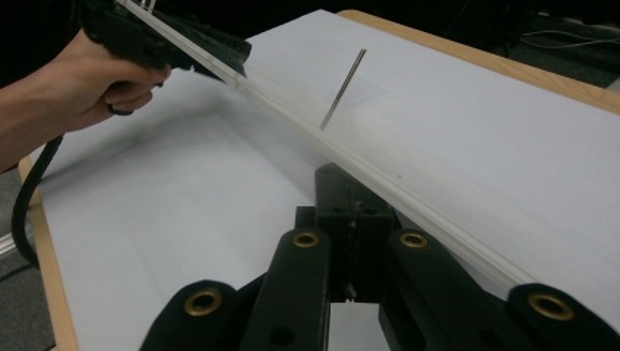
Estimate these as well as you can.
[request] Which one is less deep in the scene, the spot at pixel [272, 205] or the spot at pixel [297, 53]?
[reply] spot at pixel [272, 205]
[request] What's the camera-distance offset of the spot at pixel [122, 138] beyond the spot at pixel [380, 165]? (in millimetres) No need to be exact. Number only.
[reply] 76
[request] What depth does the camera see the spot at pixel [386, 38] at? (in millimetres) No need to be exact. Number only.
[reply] 496
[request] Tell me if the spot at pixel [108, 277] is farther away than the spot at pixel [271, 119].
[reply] No.
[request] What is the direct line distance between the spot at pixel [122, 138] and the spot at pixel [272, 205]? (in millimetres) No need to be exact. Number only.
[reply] 228
